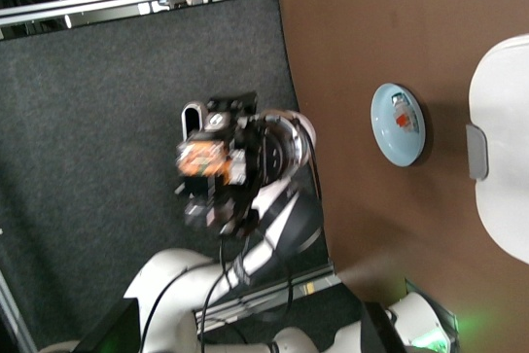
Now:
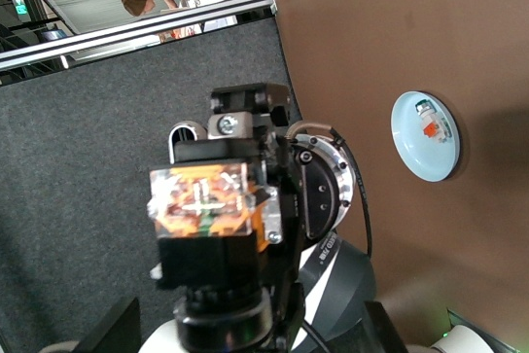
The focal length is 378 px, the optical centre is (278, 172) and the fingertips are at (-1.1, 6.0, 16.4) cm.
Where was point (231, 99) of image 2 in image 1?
[219, 104]
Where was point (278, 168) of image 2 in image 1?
[244, 141]
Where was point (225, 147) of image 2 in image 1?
[213, 134]
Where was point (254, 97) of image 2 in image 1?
[231, 104]
